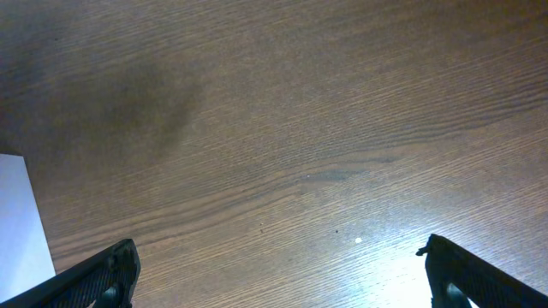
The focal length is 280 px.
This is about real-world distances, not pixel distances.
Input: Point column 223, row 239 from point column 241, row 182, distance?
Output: 2.2 in
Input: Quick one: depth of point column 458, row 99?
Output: 11.1 in
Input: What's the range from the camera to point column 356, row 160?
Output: 10.6 in
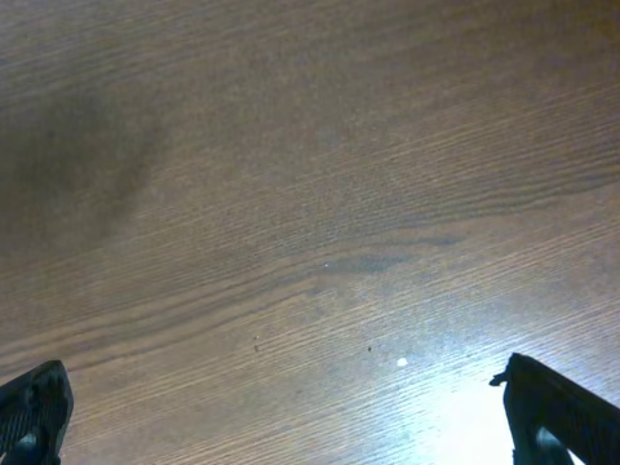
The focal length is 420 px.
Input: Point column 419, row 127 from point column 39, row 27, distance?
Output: 10.2 in
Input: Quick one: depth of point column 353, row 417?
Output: 10.3 in
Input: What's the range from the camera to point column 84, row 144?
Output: 10.0 in
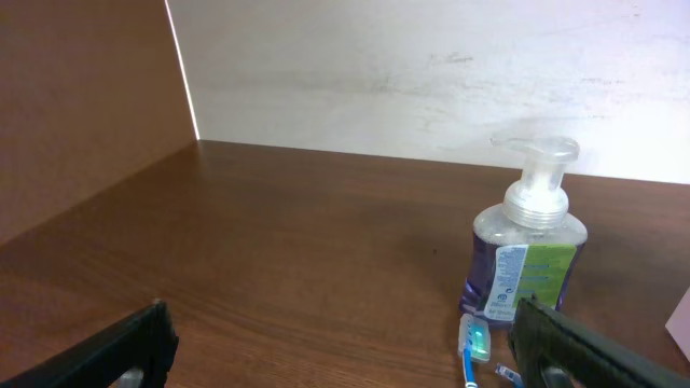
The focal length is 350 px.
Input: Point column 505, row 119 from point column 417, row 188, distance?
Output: 7.2 in
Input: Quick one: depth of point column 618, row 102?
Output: 19.6 in
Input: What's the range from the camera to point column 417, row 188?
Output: 21.2 in
